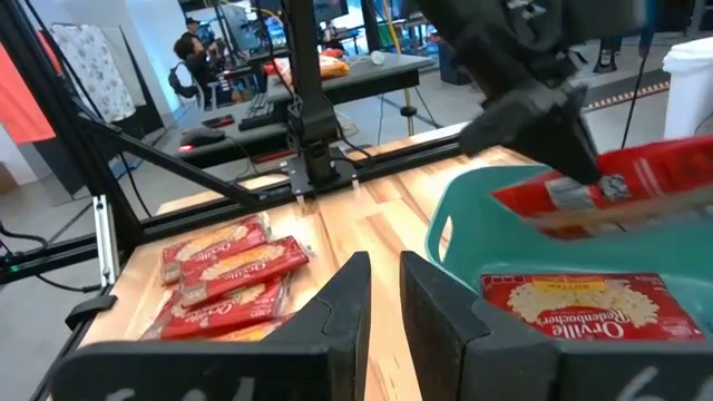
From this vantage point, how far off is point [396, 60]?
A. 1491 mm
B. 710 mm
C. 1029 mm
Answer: C. 1029 mm
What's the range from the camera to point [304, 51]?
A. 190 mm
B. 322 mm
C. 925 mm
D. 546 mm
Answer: D. 546 mm
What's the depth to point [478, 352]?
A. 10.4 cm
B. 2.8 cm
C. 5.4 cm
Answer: C. 5.4 cm
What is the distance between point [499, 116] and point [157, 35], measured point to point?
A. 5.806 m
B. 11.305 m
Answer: A. 5.806 m
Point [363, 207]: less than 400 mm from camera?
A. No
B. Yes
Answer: A. No
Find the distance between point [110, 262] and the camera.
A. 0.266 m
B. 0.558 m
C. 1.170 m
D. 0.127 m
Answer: B. 0.558 m
